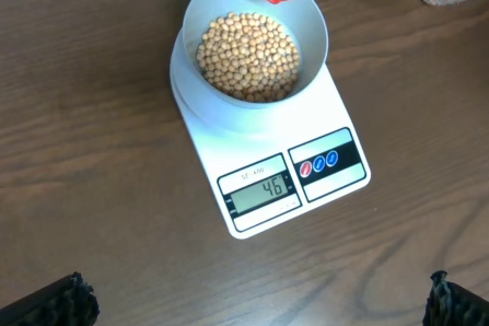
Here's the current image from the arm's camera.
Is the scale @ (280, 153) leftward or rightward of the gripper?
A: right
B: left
A
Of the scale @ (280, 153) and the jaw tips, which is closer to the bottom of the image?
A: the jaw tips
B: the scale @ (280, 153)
A
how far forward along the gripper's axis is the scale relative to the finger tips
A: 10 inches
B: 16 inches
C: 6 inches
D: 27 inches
A
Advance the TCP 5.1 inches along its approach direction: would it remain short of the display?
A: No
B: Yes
B
